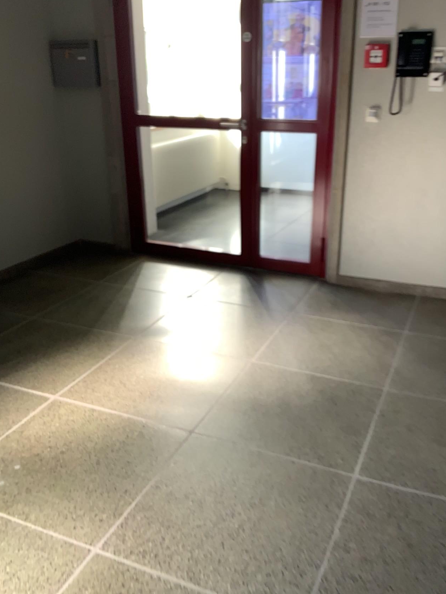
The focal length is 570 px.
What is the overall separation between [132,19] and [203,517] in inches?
140

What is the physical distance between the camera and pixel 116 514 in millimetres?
1992

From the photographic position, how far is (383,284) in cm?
388

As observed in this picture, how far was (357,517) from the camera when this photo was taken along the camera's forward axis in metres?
1.95

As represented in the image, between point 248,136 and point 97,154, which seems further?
point 97,154

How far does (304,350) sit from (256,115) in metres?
1.80

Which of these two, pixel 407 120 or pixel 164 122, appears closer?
pixel 407 120

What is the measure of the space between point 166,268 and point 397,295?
67.3 inches

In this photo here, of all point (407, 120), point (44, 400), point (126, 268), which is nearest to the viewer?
point (44, 400)

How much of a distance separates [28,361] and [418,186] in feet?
8.37

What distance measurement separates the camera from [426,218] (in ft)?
11.9

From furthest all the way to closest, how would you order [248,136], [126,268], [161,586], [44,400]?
[126,268], [248,136], [44,400], [161,586]

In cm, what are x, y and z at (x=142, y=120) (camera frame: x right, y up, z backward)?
(-62, 136, -440)

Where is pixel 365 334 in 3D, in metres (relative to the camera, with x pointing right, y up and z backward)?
(0.82, -0.22, -3.27)

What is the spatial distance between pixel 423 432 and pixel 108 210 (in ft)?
10.6

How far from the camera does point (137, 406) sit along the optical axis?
2.61m

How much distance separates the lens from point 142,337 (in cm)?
325

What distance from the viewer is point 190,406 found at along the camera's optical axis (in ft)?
8.55

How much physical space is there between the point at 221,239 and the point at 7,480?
9.62ft

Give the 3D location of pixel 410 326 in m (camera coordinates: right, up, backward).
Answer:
(1.11, -0.18, -3.37)

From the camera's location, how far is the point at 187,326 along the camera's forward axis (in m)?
3.37

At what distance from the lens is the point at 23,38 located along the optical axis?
4026mm

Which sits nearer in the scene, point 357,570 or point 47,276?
point 357,570
